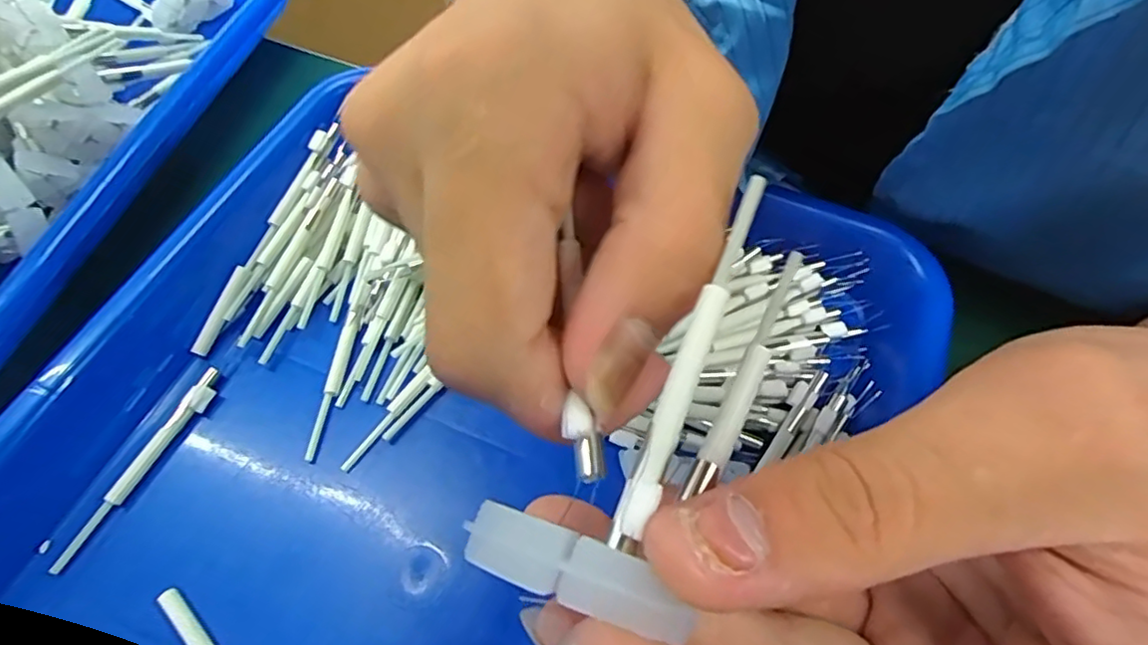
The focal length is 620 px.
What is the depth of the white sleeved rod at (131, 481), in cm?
19.6
